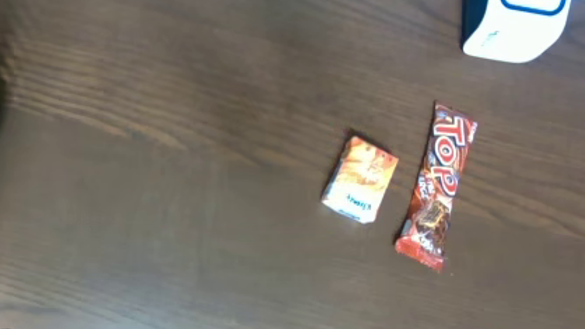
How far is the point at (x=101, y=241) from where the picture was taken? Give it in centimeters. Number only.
42.3
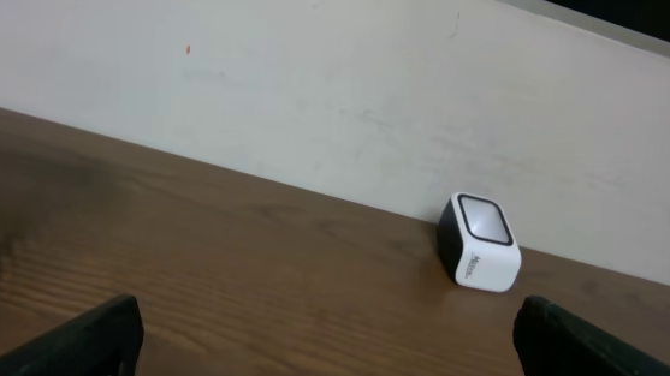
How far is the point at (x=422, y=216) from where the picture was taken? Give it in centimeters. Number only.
65.5
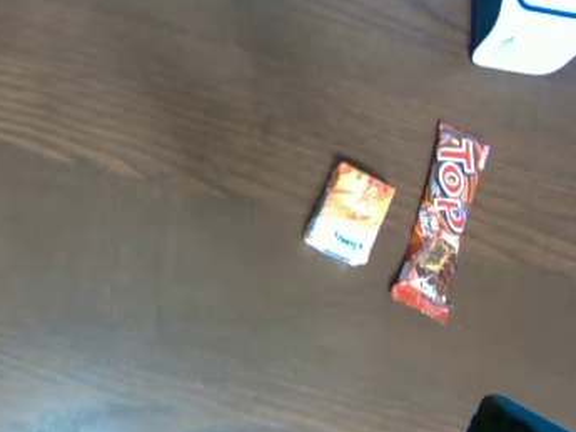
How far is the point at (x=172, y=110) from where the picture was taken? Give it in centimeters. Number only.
47.4
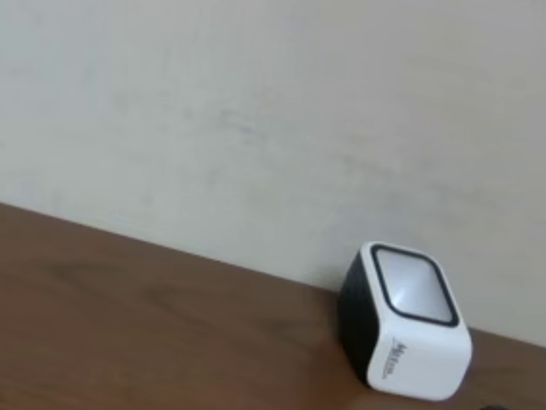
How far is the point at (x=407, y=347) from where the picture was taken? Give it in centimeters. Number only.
52.0
